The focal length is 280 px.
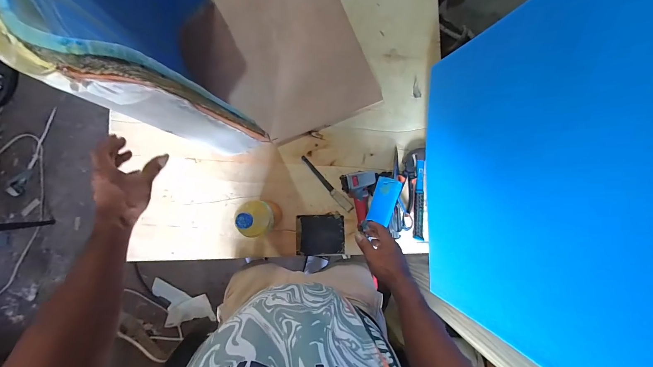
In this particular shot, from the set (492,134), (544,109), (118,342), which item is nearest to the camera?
(544,109)

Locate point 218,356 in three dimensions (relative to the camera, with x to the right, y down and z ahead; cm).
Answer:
(-12.3, 19.8, 31.6)

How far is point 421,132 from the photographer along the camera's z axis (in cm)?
83.8

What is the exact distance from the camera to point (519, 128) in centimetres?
57.7

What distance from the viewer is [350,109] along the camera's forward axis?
32.30 inches

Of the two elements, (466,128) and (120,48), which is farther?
(466,128)

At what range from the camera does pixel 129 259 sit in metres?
0.761

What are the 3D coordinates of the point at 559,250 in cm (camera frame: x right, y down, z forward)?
(38.0, 10.9, 45.2)

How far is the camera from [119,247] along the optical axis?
406 millimetres

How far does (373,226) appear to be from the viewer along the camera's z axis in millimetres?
586

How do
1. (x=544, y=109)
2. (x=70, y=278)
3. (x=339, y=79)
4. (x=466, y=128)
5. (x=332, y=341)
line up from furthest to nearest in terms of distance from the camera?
1. (x=339, y=79)
2. (x=466, y=128)
3. (x=544, y=109)
4. (x=70, y=278)
5. (x=332, y=341)

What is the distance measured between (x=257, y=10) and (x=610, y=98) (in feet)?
2.750

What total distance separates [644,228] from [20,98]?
81.54 inches

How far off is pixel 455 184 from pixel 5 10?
816 millimetres

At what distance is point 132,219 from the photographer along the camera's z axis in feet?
1.402

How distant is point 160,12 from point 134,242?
0.601 m

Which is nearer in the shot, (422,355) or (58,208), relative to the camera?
(422,355)

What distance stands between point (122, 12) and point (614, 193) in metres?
0.934

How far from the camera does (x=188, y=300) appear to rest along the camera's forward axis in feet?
4.234

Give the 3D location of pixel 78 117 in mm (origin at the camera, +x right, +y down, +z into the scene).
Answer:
(-1166, -312, 1299)

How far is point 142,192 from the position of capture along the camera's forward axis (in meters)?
0.441

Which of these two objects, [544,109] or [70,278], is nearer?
[70,278]

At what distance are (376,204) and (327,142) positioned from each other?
0.763ft
